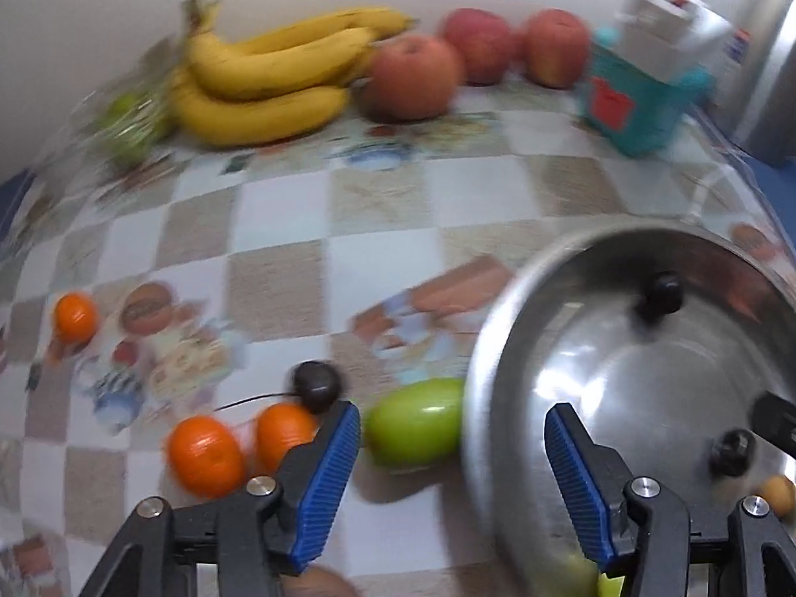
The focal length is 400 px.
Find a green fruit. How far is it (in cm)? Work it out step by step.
Position in the image: (410, 430)
Edges: (413, 383), (413, 468)
Size in pixels = 468 - 383 = 85 px
True size ≈ 3.5 cm
Distance from the camera = focal length × true size / size in pixels = 400 × 3.5 / 85 = 16.5 cm
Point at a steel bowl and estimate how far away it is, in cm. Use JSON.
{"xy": [659, 390], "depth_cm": 19.3}
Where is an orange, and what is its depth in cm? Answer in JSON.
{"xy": [202, 451], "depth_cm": 14.0}
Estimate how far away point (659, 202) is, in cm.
26.0
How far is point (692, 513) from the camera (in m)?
0.06
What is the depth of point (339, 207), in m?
0.24
